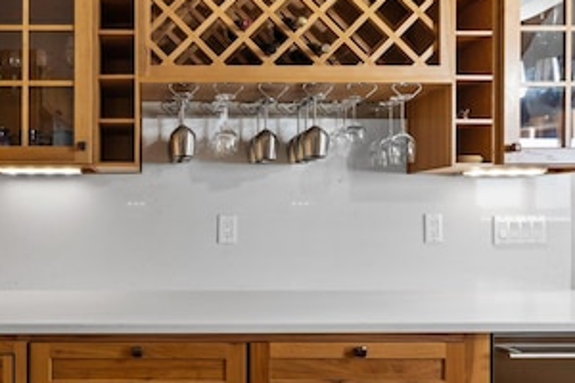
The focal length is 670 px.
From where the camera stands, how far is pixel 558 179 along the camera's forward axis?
2840 millimetres

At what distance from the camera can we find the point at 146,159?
8.15 feet

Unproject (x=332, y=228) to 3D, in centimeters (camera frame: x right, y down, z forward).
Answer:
(16, 15, 264)

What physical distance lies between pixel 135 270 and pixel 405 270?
1029 millimetres

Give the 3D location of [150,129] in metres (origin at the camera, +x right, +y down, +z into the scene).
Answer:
(-0.51, -0.23, 2.49)

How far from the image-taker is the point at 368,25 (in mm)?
2465

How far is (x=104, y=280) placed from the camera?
8.03 feet

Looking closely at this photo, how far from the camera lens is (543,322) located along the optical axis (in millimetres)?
1996

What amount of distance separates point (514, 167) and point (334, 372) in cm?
102

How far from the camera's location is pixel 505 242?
2769 mm

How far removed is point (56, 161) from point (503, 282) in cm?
174

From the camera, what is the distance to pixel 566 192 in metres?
2.85

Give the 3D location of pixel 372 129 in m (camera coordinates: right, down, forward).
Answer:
(0.31, -0.23, 2.69)

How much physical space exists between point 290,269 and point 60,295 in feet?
2.86

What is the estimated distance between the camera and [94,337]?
5.81 feet

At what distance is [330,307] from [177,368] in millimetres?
560

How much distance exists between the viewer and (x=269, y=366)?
1852 mm

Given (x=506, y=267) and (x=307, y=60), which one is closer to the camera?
(x=307, y=60)

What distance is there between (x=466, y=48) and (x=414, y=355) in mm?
1173

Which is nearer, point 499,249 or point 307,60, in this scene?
point 307,60
